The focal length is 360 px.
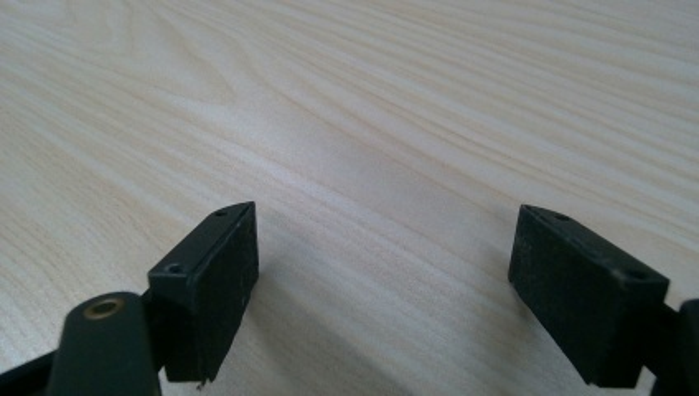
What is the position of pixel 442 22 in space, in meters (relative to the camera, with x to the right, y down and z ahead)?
(0.043, -0.081, 0.164)

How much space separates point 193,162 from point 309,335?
0.072 m

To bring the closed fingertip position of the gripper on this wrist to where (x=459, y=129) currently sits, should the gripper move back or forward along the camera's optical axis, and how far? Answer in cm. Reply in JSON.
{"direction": "forward", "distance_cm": 2.1}

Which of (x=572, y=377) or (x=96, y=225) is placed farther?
(x=96, y=225)

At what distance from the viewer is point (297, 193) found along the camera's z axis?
119 mm

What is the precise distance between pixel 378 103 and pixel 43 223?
12.0 cm

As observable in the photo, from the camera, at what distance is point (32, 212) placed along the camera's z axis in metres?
0.115

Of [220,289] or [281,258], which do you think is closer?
[220,289]

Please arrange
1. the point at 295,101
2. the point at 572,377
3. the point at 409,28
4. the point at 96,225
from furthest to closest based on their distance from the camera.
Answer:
the point at 409,28, the point at 295,101, the point at 96,225, the point at 572,377

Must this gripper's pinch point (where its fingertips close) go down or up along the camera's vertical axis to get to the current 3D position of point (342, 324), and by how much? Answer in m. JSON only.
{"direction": "down", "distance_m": 0.029}

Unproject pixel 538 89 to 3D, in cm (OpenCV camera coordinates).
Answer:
(7.6, -4.3, 14.3)

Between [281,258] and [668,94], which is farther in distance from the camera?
[668,94]

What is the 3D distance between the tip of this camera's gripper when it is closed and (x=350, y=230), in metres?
0.009

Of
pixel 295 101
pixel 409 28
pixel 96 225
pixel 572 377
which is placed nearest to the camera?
pixel 572 377

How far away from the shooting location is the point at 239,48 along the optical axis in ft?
0.506

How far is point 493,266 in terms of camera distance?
107 millimetres

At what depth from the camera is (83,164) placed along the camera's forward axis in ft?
0.407

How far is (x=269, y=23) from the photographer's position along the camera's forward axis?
16.3 centimetres

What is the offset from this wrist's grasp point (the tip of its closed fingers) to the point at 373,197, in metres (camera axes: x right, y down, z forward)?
(-0.001, -0.007, 0.007)

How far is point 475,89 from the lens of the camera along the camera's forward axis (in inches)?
5.64

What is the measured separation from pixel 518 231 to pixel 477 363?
0.037m

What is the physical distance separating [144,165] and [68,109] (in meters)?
0.045

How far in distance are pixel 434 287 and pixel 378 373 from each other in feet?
0.093

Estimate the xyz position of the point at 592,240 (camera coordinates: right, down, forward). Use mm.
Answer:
(49, 8, 71)

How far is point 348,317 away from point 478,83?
106mm

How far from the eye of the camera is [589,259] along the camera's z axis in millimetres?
65

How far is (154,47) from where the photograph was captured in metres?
0.154
